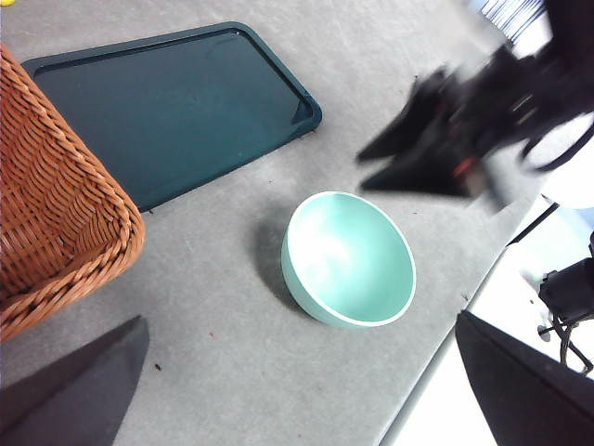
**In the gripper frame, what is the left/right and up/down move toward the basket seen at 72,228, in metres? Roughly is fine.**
0.16 metres left / 0.03 metres down.

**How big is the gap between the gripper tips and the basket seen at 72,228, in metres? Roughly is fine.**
0.23 metres.

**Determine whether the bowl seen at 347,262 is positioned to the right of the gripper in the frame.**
Yes.

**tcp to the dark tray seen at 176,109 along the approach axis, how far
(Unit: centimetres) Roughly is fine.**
31 centimetres.

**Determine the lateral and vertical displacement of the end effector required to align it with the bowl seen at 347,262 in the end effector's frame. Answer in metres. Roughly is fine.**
0.04 metres right / 0.11 metres down.

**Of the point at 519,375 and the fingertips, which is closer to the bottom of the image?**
The point at 519,375.

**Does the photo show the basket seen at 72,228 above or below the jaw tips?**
Above.

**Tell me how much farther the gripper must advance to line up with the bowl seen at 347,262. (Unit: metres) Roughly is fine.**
0.26 metres.

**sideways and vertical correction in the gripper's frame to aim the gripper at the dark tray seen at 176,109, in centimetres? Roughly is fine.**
12 centimetres left / 3 centimetres up.

